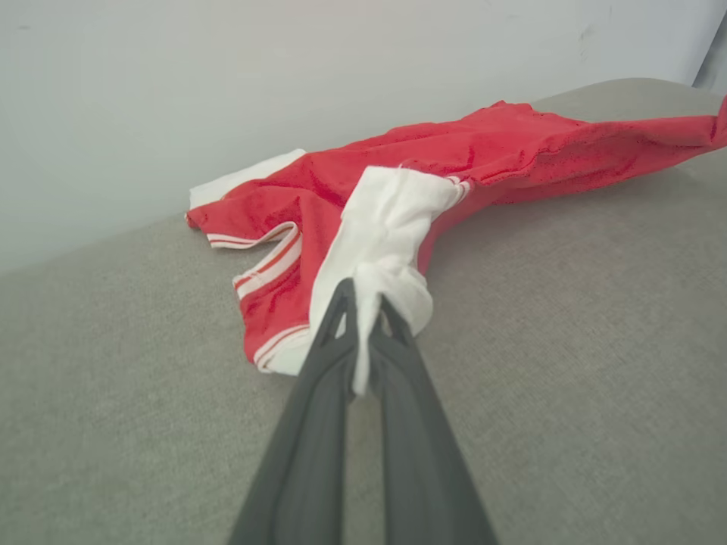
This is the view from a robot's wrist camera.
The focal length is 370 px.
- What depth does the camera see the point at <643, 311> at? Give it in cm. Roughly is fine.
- 23 cm.
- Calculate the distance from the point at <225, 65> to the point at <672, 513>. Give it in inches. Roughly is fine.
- 22 in.
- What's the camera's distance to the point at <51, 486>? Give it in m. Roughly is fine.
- 0.19 m.
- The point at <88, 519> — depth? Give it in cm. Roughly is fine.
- 18 cm.
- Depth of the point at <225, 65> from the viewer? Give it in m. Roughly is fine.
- 0.45 m.
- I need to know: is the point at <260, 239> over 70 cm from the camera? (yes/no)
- No.
